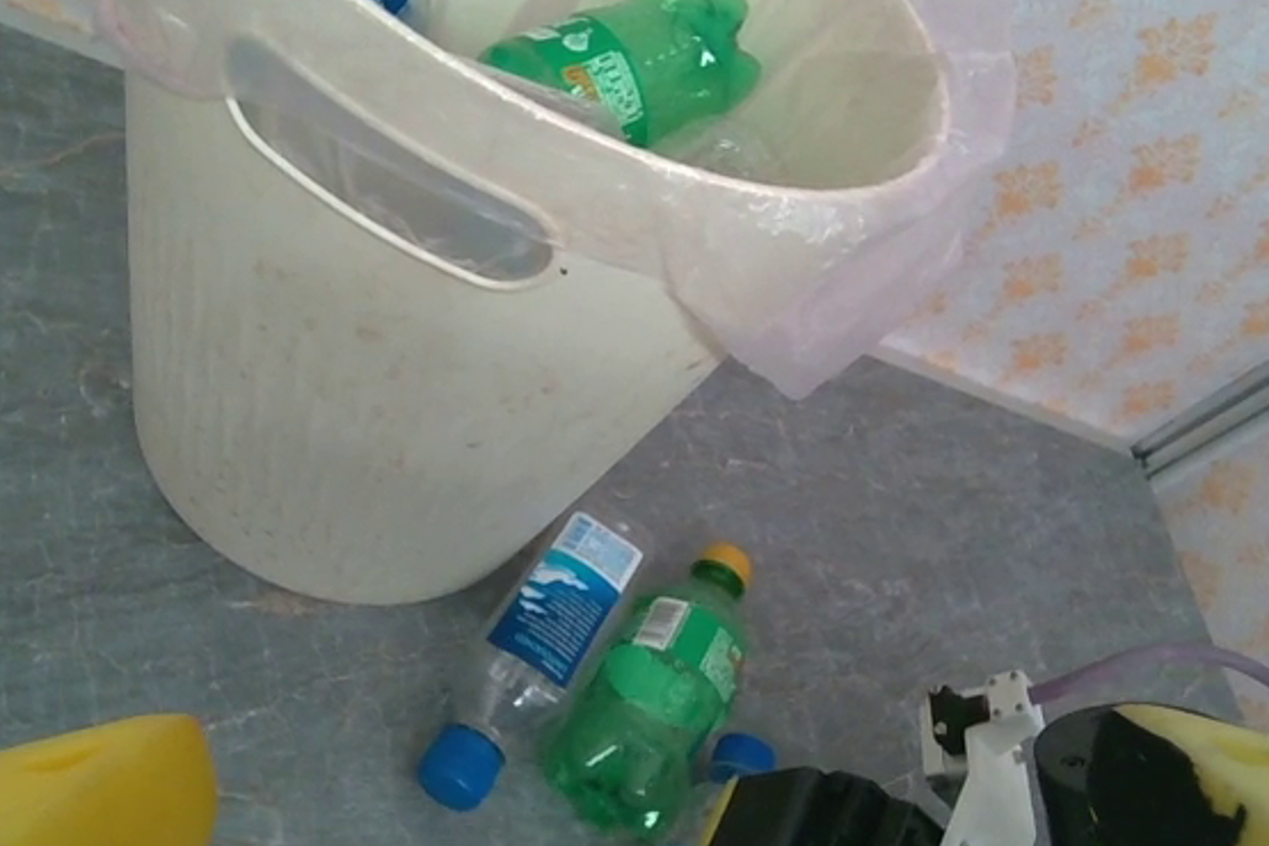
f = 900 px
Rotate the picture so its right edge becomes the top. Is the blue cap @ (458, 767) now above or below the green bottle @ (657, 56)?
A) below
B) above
A) below
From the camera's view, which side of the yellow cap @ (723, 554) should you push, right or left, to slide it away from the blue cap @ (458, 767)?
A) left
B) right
A) left
